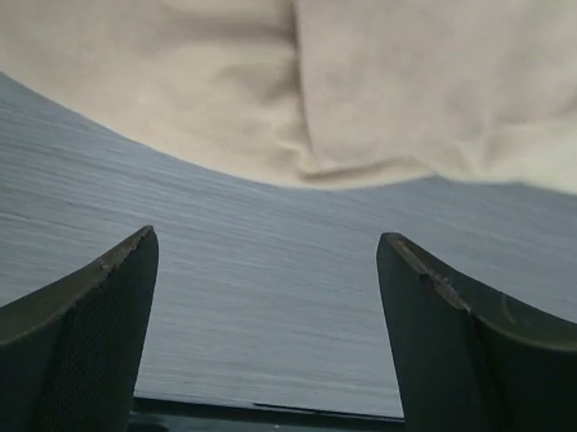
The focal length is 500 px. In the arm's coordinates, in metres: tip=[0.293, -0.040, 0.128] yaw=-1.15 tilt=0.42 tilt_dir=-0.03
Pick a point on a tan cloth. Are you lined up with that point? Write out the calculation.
Tan cloth: pixel (493, 23)
Spot straight below the gripper: (226, 96)
Offset right in the image ≈ 0.145 m
Offset up in the image ≈ 0.032 m
Image right, in the arm's axes = (cos(yaw), sin(yaw)) = (cos(-1.15), sin(-1.15)) = (0.408, -0.913)
Image up, in the arm's axes = (-sin(yaw), cos(yaw)) = (0.913, 0.408)
Move = offset right · image right + offset up · image up = 0.145 · (0.408, -0.913) + 0.032 · (0.913, 0.408) = (0.088, -0.119) m
Goal = tip + move = (0.293, -0.040) + (0.088, -0.119) = (0.381, -0.159) m
Length of the move = √(0.088² + (-0.119)²) = 0.148 m
Lined up (within 0.02 m)? 0.148 ≥ 0.02, so no
